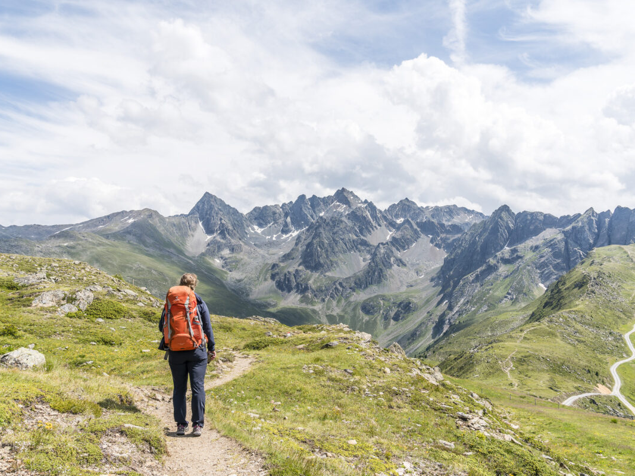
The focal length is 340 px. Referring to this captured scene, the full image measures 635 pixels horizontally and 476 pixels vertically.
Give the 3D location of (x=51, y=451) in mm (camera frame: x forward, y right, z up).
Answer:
(7612, -5977, -4833)

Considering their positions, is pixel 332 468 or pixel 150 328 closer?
pixel 332 468

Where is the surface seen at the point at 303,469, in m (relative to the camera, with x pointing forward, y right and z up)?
(9.21, -0.37, -6.38)

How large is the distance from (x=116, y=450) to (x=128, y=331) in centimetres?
3097

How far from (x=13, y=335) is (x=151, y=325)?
1489 cm

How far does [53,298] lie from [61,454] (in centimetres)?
3852

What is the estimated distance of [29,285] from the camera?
43434mm

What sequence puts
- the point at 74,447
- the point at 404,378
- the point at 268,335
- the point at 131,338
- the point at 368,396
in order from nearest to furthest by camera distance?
the point at 74,447 → the point at 368,396 → the point at 404,378 → the point at 131,338 → the point at 268,335

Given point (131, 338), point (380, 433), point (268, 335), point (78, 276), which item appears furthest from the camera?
point (78, 276)

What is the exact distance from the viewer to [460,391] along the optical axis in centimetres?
2915

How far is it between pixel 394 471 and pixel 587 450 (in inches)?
996

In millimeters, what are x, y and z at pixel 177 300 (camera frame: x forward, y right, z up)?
(12392, -5124, -2339)

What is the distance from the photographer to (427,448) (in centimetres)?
1519

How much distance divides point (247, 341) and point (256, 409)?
24.2 metres

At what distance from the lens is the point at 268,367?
2694 cm

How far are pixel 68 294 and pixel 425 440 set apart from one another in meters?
41.2

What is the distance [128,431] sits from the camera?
10.0 m

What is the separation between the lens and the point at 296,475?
8.95 metres

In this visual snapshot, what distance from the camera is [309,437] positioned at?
1349 centimetres

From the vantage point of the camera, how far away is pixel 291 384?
2254 cm

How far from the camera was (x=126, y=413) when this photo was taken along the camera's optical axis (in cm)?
1234

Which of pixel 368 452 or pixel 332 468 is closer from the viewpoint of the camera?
pixel 332 468

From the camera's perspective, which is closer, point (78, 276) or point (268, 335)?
point (268, 335)
